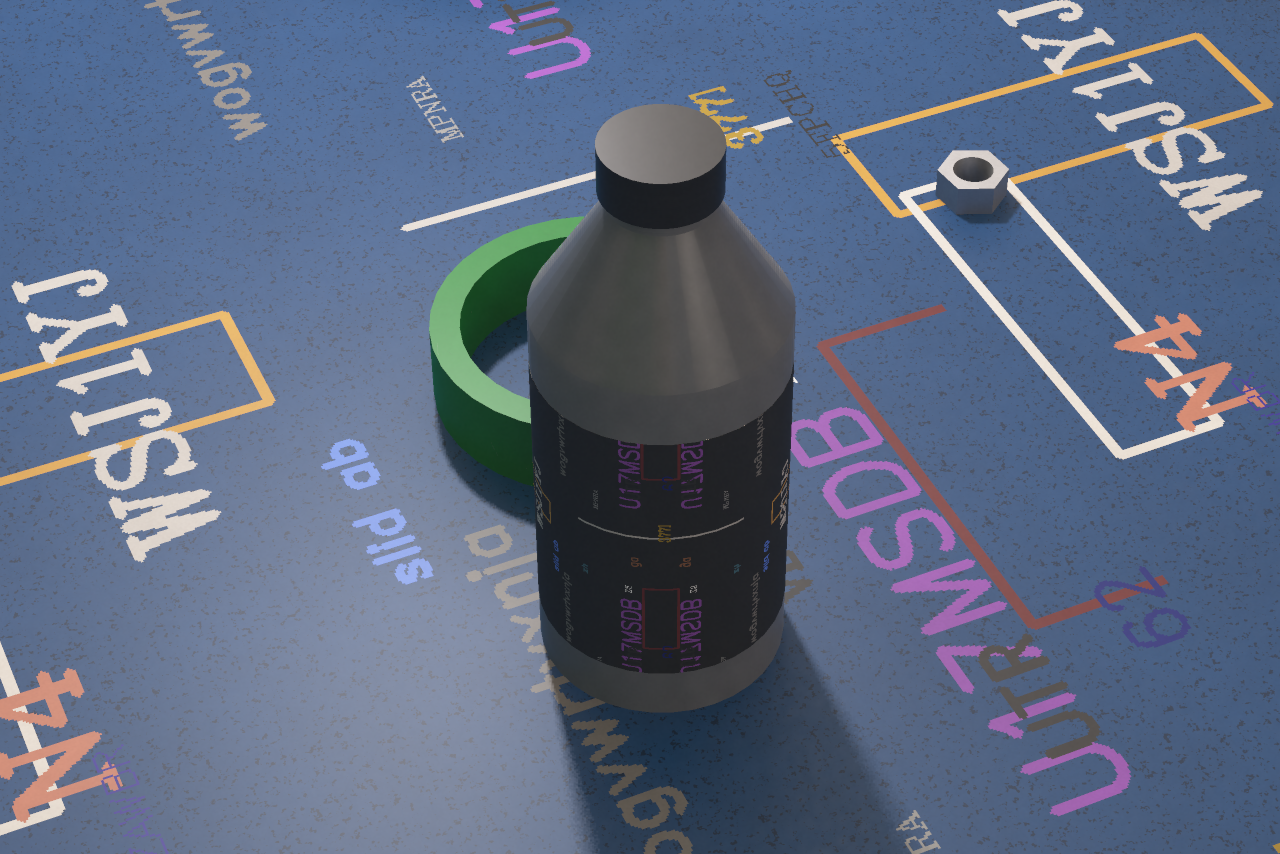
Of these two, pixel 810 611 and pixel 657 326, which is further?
pixel 810 611

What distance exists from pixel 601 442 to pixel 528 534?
0.373 ft

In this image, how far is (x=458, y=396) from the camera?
79.4 centimetres

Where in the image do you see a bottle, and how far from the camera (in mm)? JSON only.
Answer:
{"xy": [661, 427], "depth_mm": 667}

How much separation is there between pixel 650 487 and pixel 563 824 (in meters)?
0.092

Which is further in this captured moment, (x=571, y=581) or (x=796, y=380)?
(x=796, y=380)

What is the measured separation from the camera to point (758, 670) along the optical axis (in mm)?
742

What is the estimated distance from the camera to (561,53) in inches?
37.30

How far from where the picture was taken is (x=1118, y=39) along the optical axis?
95.1cm

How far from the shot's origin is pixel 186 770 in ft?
2.369

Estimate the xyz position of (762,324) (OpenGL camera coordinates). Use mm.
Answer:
(29, 24, -667)

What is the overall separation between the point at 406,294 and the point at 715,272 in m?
0.218

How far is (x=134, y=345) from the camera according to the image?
84.1 cm

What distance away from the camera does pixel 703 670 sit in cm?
72.7

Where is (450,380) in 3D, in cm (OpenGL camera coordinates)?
(-5.3, 1.3, -79.5)

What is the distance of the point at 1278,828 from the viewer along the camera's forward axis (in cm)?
70.6

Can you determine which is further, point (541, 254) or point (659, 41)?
point (659, 41)

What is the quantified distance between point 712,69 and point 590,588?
28.1 cm
